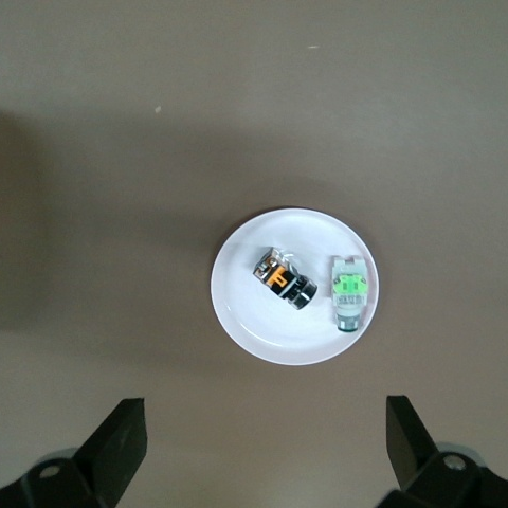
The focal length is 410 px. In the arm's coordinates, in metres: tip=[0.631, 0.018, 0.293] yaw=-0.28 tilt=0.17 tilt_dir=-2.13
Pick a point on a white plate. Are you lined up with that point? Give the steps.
White plate: at (282, 333)
Spot straight below the gripper: (291, 237)
Error right in the image ≈ -0.012 m
Error up in the image ≈ -0.116 m
Image right, in the arm's axes = (cos(yaw), sin(yaw)) = (cos(-0.28), sin(-0.28)) = (0.961, -0.276)
Image up, in the arm's axes = (-sin(yaw), cos(yaw)) = (0.276, 0.961)
Move = error right × image right + error up × image up = -0.012 × (0.961, -0.276) + (-0.116) × (0.276, 0.961) = (-0.044, -0.108) m
Goal = tip + move = (0.631, 0.018) + (-0.044, -0.108) = (0.587, -0.090) m
Distance to move = √((-0.044)² + (-0.108)²) = 0.117 m
Lined up (within 0.02 m)? 0.117 ≥ 0.02, so no
